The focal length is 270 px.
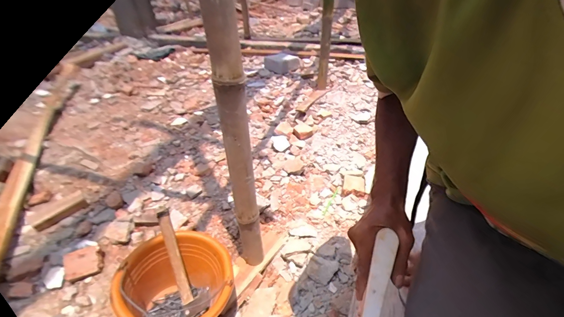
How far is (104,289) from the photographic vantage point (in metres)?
0.807

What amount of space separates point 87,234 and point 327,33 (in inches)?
58.16

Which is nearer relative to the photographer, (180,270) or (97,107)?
(180,270)

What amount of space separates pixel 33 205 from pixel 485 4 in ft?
4.719

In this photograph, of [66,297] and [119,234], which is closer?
[66,297]

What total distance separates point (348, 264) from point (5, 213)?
3.812ft

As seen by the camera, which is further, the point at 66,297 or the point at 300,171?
the point at 300,171

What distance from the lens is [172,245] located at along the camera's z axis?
699mm

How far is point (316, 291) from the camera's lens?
774mm

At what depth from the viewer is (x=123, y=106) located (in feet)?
5.740

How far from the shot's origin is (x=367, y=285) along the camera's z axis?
0.343 m

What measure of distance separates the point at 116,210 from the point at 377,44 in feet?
3.538

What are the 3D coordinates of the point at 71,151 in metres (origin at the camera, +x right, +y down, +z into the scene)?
(-1.004, -0.031, 1.308)

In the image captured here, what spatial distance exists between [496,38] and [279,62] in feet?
6.741

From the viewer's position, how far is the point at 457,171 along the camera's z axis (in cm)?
25.6

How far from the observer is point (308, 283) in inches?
31.06

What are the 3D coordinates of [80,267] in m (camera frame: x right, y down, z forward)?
(-0.613, 0.331, 0.833)

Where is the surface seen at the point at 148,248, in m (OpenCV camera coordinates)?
(-0.334, 0.226, 0.685)

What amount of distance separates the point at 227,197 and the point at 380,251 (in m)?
0.796

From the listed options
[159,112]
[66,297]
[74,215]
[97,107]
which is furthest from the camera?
[97,107]

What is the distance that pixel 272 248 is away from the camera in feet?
2.892

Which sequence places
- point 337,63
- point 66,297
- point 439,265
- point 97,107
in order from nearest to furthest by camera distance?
point 439,265 → point 66,297 → point 97,107 → point 337,63

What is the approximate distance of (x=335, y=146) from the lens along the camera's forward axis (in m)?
1.301
